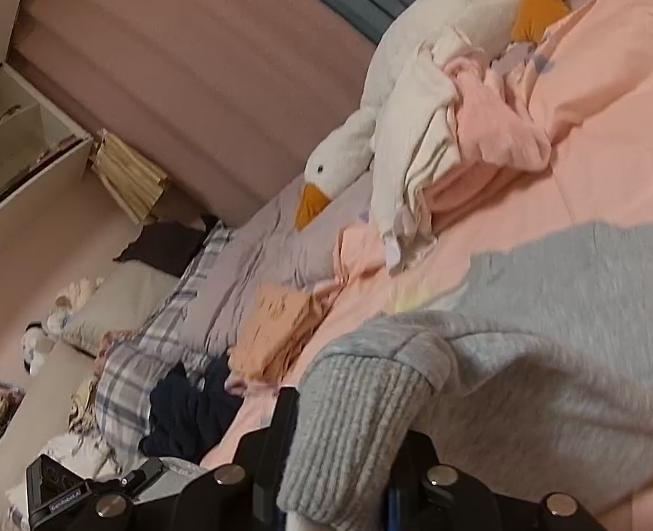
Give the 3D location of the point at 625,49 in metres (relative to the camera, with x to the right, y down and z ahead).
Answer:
(0.341, -0.265, 0.309)

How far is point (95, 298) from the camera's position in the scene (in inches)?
50.91

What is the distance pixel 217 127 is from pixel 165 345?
0.884 m

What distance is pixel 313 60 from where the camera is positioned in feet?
4.050

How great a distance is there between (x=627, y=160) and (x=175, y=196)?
70.02 inches

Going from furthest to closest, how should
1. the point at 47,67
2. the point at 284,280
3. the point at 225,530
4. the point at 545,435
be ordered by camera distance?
1. the point at 47,67
2. the point at 284,280
3. the point at 545,435
4. the point at 225,530

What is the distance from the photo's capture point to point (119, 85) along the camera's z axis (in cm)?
142.7

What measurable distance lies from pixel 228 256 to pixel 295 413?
1.097m

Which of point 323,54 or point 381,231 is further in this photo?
point 323,54

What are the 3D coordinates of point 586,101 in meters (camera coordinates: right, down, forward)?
(0.300, -0.201, 0.360)

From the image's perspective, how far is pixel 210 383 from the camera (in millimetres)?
776

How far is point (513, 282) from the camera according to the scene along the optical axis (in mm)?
323

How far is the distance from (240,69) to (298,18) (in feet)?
0.960

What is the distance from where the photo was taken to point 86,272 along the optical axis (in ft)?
4.809

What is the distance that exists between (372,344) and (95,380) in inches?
43.49

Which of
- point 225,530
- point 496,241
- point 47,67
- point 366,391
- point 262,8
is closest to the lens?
point 225,530

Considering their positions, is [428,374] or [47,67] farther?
[47,67]

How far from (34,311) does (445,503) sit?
5.598 ft

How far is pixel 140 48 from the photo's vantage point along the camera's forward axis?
130.4 centimetres

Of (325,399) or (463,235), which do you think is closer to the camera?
(325,399)

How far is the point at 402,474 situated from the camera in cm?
8.1

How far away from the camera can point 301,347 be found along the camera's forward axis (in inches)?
25.35

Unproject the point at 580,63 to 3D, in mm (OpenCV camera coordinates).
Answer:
(303, -255, 362)
